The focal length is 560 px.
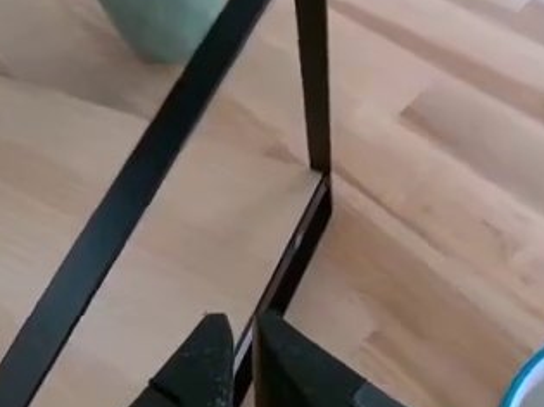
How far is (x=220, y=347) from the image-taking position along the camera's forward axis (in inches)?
3.36

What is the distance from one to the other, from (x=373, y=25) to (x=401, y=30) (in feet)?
0.057

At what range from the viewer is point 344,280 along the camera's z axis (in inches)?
11.61

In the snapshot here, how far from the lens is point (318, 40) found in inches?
7.78

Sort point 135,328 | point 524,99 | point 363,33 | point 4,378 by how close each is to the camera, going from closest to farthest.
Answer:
point 4,378 → point 135,328 → point 524,99 → point 363,33

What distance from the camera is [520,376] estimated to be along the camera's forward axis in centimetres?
16.7

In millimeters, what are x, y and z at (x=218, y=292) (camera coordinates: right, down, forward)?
(-25, 40, 251)

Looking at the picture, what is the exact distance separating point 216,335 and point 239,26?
82 mm

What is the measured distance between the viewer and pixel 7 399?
0.106 metres

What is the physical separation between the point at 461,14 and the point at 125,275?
25.8cm

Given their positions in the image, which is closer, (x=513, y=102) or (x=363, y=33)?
(x=513, y=102)

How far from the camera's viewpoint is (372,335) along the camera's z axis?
280mm

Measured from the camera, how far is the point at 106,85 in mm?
385

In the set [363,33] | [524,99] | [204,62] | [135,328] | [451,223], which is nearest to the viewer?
[204,62]

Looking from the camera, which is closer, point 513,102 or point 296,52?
point 513,102

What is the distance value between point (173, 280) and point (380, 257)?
10.9 centimetres

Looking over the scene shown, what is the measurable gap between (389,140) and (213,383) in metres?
0.275

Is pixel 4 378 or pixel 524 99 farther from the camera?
pixel 524 99

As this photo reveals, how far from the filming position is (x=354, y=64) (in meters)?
0.361

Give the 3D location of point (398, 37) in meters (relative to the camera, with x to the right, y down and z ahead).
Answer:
(0.075, -0.101, 0.366)

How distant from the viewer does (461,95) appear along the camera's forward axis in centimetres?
33.9

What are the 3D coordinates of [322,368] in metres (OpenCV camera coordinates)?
(0.007, 0.023, 0.080)

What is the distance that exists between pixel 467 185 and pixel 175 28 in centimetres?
19.7
